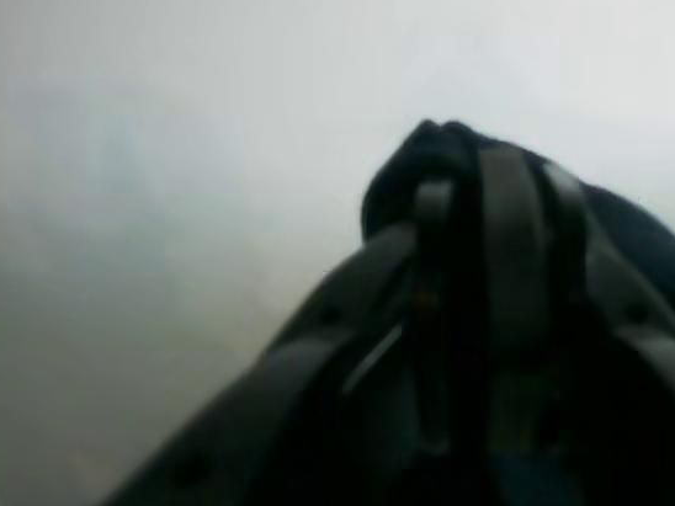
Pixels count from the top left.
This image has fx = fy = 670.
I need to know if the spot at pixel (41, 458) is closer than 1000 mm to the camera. yes
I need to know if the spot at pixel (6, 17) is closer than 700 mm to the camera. yes
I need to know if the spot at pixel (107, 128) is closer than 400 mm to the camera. no
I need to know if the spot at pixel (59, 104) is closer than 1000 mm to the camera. yes
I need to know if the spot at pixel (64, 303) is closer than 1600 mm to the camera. yes
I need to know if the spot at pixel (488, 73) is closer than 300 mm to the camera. no
